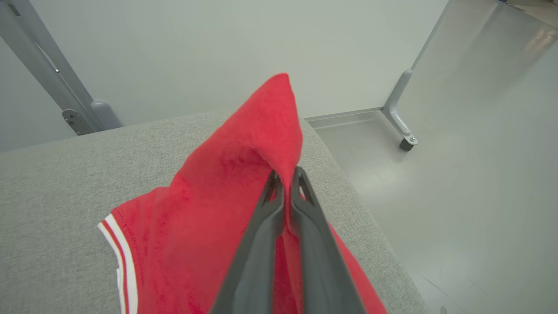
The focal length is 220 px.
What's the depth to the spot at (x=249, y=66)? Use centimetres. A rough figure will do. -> 60
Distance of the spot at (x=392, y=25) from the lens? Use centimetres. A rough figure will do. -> 67
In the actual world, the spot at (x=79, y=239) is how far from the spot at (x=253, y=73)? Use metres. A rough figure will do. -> 0.54
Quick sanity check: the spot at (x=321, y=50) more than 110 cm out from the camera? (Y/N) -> N.
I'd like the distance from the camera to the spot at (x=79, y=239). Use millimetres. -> 199
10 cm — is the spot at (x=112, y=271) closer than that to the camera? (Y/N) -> N.
